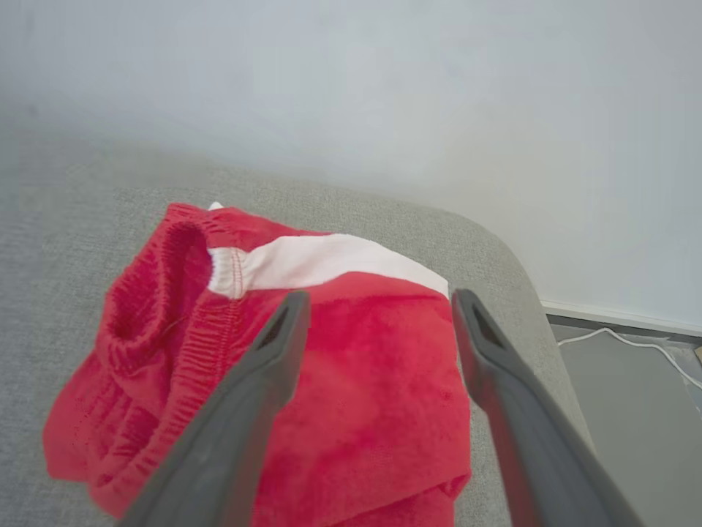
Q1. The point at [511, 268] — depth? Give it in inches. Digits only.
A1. 9.5

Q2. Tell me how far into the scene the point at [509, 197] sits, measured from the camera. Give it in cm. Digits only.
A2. 44.2

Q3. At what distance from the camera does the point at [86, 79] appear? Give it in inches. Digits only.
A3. 15.0

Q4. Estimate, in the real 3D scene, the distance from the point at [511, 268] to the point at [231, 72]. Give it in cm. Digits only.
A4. 30.7

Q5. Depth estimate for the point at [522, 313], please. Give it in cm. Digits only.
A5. 21.6

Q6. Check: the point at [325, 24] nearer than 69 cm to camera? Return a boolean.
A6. True

